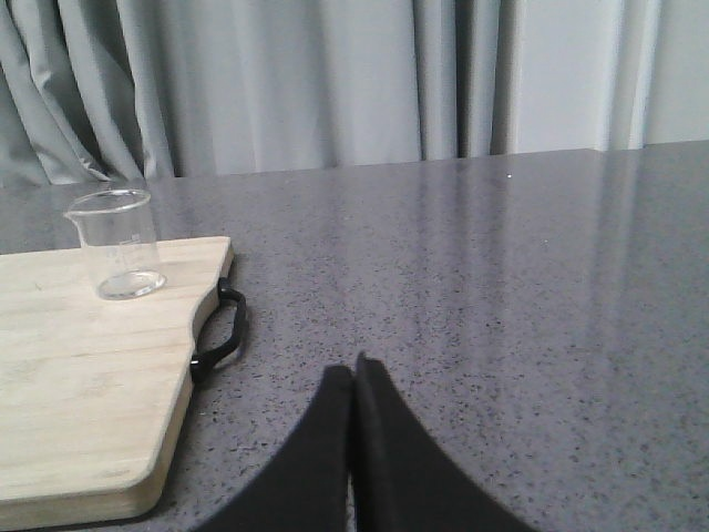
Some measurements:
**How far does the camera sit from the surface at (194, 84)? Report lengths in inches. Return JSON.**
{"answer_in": 28.7}

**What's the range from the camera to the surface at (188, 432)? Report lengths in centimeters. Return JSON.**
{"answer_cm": 25.4}

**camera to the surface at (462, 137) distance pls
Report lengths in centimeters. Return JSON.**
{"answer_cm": 77.9}

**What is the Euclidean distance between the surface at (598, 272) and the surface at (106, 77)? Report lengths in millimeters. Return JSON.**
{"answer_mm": 622}

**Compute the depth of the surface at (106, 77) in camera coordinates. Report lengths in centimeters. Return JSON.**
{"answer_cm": 69.2}

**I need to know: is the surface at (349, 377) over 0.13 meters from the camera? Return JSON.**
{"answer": false}

